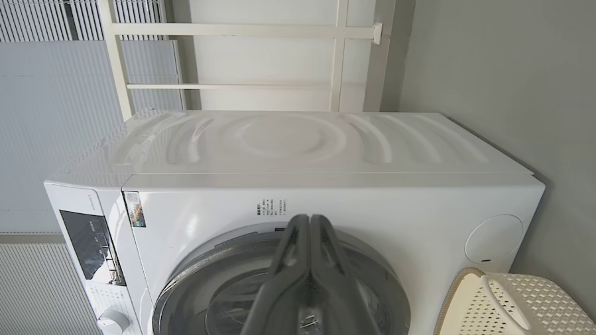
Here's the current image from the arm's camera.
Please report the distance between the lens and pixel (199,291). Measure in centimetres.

52.9 cm.

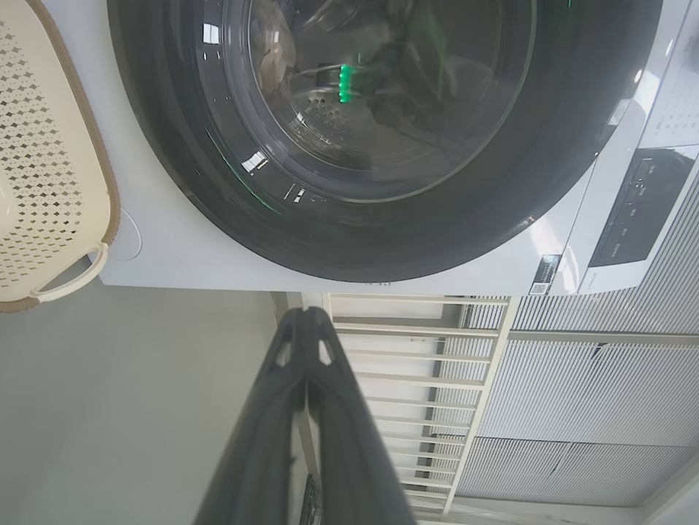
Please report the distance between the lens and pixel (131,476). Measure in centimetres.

61.5 cm.

